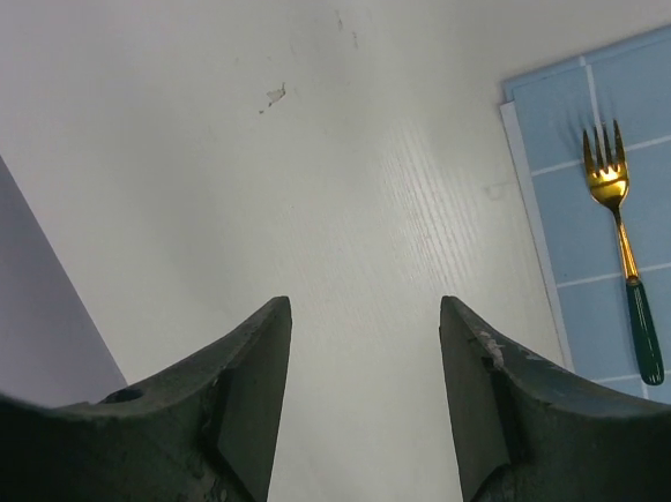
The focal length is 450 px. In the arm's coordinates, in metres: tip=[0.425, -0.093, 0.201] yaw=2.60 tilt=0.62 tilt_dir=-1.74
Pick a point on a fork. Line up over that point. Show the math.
Fork: at (606, 173)
Spot straight below the gripper: (431, 195)
Error right in the picture ≈ 0.110 m
Error up in the picture ≈ 0.019 m
Picture right, in the arm's axes = (cos(yaw), sin(yaw)) = (cos(2.60), sin(2.60)) = (-0.857, 0.516)
Picture up, in the arm's axes = (-sin(yaw), cos(yaw)) = (-0.516, -0.857)
Move = error right · picture right + error up · picture up = 0.110 · (-0.857, 0.516) + 0.019 · (-0.516, -0.857) = (-0.104, 0.040) m
New position = tip + move = (0.425, -0.093) + (-0.104, 0.040) = (0.321, -0.053) m
Length of the move = √((-0.104)² + 0.040²) = 0.111 m
Lined up before moving (within 0.02 m)? 0.111 ≥ 0.02, so no
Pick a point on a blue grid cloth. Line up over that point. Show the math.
Blue grid cloth: at (662, 81)
Spot straight below the gripper: (431, 195)
Error right in the picture ≈ 0.133 m
Error up in the picture ≈ 0.074 m
Picture right, in the arm's axes = (cos(yaw), sin(yaw)) = (cos(2.60), sin(2.60)) = (-0.857, 0.516)
Picture up, in the arm's axes = (-sin(yaw), cos(yaw)) = (-0.516, -0.857)
Move = error right · picture right + error up · picture up = 0.133 · (-0.857, 0.516) + 0.074 · (-0.516, -0.857) = (-0.152, 0.005) m
New position = tip + move = (0.425, -0.093) + (-0.152, 0.005) = (0.273, -0.088) m
Length of the move = √((-0.152)² + 0.005²) = 0.152 m
Lined up before moving (within 0.02 m)? 0.152 ≥ 0.02, so no
